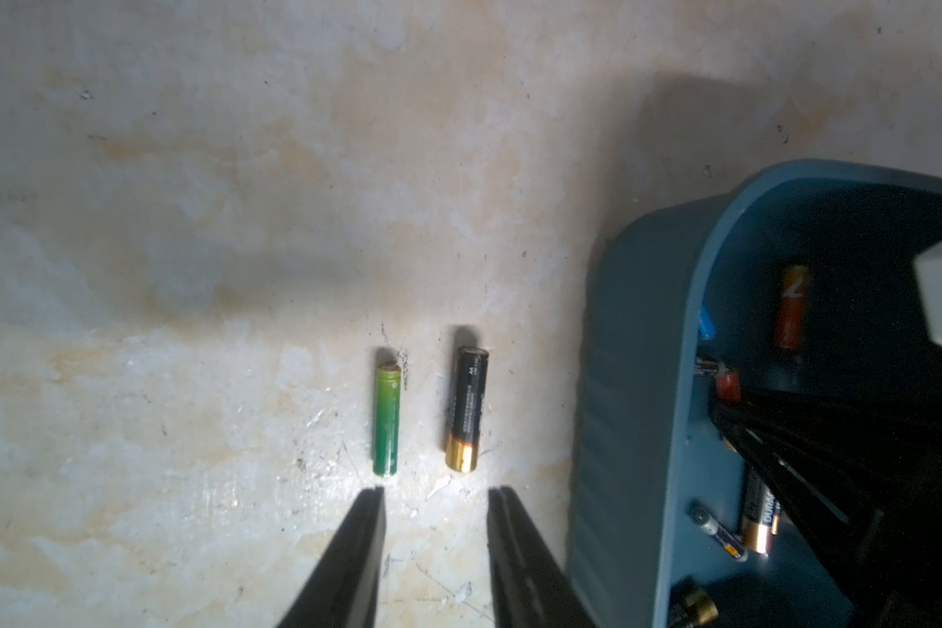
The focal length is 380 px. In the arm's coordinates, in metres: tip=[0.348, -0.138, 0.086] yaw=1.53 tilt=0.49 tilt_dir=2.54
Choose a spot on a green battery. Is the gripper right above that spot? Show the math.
Green battery: pixel (386, 425)
Going straight down, the gripper lands at: (403, 413)
Offset right in the image: about -0.008 m
Offset up in the image: about -0.003 m
Image right, in the arm's axes = (cos(yaw), sin(yaw)) = (cos(1.53), sin(1.53)) = (0.041, 0.999)
Image up, in the arm's axes = (-sin(yaw), cos(yaw)) = (-0.999, 0.041)
Move = offset right * image right + offset up * image up = -0.008 * (0.041, 0.999) + (-0.003) * (-0.999, 0.041) = (0.003, -0.008) m
Goal = tip + move = (0.348, -0.138) + (0.003, -0.008) = (0.351, -0.146) m
Length of the move = sqrt(0.003^2 + (-0.008)^2) = 0.009 m
Lined up (within 0.02 m)? 0.009 < 0.02, so yes
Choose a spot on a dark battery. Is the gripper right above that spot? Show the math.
Dark battery: pixel (472, 359)
Going straight down, the gripper lands at: (403, 413)
Offset right in the image: about 0.027 m
Offset up in the image: about 0.021 m
Image right, in the arm's axes = (cos(yaw), sin(yaw)) = (cos(1.53), sin(1.53)) = (0.041, 0.999)
Image up, in the arm's axes = (-sin(yaw), cos(yaw)) = (-0.999, 0.041)
Move = offset right * image right + offset up * image up = 0.027 * (0.041, 0.999) + 0.021 * (-0.999, 0.041) = (-0.020, 0.028) m
Goal = tip + move = (0.348, -0.138) + (-0.020, 0.028) = (0.328, -0.110) m
Length of the move = sqrt((-0.020)^2 + 0.028^2) = 0.034 m
Lined up (within 0.02 m)? 0.034 >= 0.02, so no
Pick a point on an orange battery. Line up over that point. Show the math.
Orange battery: pixel (794, 278)
Going straight down, the gripper lands at: (403, 413)
Offset right in the image: about 0.212 m
Offset up in the image: about 0.050 m
Image right, in the arm's axes = (cos(yaw), sin(yaw)) = (cos(1.53), sin(1.53)) = (0.041, 0.999)
Image up, in the arm's axes = (-sin(yaw), cos(yaw)) = (-0.999, 0.041)
Move = offset right * image right + offset up * image up = 0.212 * (0.041, 0.999) + 0.050 * (-0.999, 0.041) = (-0.041, 0.214) m
Goal = tip + move = (0.348, -0.138) + (-0.041, 0.214) = (0.307, 0.076) m
Length of the move = sqrt((-0.041)^2 + 0.214^2) = 0.218 m
Already lined up (within 0.02 m)? 0.218 >= 0.02, so no
